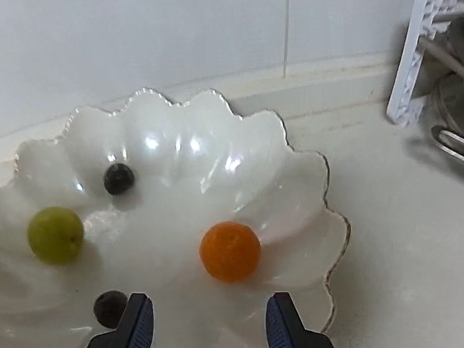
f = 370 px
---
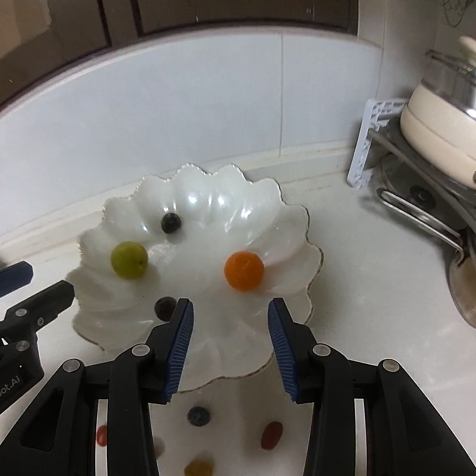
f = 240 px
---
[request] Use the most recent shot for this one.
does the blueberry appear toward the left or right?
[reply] Left
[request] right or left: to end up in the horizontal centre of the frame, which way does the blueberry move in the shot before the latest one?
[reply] Right
